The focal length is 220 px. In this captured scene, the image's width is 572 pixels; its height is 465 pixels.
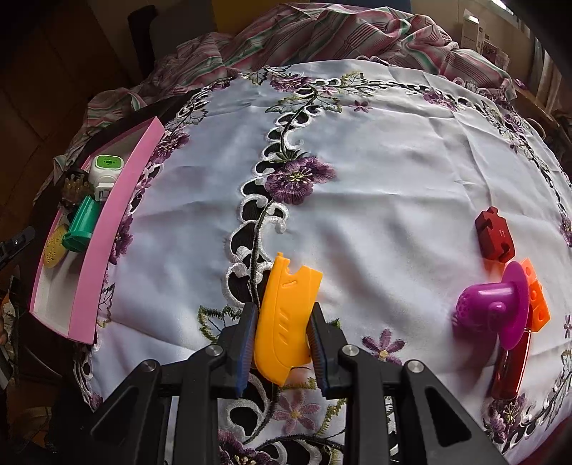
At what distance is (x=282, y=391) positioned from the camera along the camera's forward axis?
110 millimetres

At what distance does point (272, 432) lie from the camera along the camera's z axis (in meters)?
0.098

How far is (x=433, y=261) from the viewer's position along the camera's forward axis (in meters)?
0.128

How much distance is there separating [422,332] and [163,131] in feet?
1.234

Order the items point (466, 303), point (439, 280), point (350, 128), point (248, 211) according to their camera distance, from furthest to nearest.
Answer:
point (350, 128) → point (248, 211) → point (439, 280) → point (466, 303)

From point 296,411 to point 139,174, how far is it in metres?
0.285

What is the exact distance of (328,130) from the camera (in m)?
0.202

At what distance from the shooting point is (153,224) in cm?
18.3

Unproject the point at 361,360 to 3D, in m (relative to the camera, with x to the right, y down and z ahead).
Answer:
(0.030, 0.041, 0.070)

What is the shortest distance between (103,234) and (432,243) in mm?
287

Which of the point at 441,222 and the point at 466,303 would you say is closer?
the point at 466,303

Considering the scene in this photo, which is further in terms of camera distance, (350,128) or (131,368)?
(350,128)

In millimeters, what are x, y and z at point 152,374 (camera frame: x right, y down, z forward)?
(-47, 45, 60)

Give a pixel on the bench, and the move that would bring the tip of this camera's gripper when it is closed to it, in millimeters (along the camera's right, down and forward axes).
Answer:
[393,179], offset (95, -97, 34)

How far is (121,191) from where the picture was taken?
0.188 meters

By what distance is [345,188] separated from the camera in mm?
166

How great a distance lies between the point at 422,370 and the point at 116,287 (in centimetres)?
22.5

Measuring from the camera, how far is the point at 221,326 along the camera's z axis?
13.4 cm
